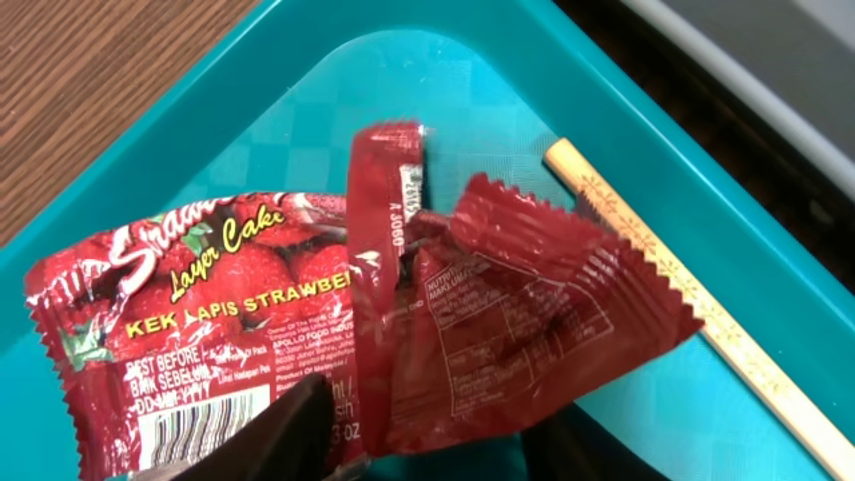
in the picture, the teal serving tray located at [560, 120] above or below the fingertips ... above
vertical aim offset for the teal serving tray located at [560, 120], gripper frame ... up by 2.0 inches
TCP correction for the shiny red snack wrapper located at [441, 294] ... right by 0.1 inches and up by 1.0 inches
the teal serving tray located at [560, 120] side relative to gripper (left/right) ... right
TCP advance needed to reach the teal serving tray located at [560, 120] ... 1.5 inches
